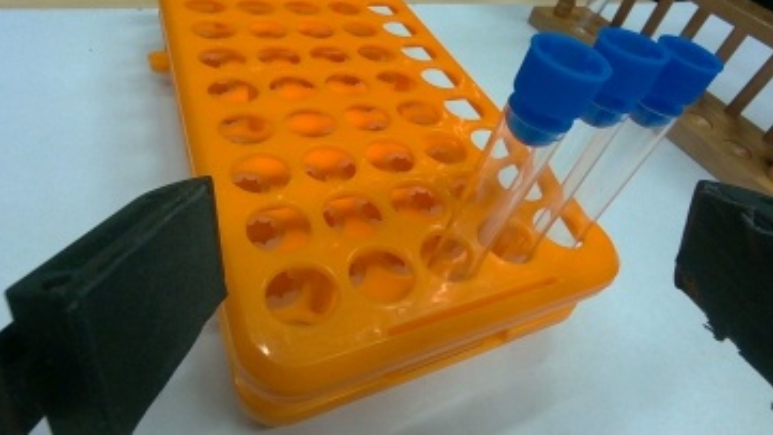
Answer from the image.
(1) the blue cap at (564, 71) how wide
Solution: 1.5 centimetres.
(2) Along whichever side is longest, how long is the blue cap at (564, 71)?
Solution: 2.2 centimetres.
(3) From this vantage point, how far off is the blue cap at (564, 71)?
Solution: 8.5 centimetres.
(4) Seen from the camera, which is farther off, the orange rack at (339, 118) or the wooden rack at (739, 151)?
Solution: The wooden rack.
